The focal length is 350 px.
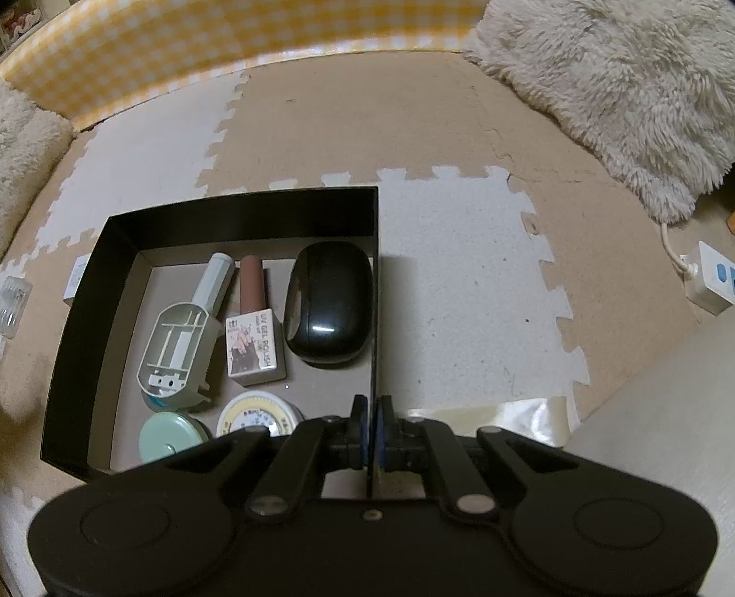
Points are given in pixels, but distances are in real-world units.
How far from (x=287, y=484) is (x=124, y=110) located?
0.66 meters

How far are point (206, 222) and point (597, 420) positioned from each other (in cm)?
26.9

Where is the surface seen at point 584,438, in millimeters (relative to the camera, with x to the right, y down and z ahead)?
(115, 73, 150)

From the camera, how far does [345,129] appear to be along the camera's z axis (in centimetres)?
32.6

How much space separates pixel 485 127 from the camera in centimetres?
32.0

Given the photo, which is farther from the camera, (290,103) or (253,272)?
(290,103)

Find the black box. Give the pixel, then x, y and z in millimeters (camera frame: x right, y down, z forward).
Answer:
(244, 211), at (-77, -55, 209)

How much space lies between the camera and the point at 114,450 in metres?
0.19

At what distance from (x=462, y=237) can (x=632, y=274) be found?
0.15 m

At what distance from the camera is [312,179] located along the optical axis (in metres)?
0.29

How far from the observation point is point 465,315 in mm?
225

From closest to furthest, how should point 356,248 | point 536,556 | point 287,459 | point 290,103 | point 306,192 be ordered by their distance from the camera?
point 536,556, point 287,459, point 306,192, point 356,248, point 290,103

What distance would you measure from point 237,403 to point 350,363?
7.2 cm

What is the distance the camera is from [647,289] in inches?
8.87

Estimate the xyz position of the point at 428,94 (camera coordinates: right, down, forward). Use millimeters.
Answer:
(68, -236, 354)

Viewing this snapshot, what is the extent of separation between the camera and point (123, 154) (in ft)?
1.19

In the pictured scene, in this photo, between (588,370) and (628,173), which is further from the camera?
(628,173)

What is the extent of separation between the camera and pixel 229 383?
209mm
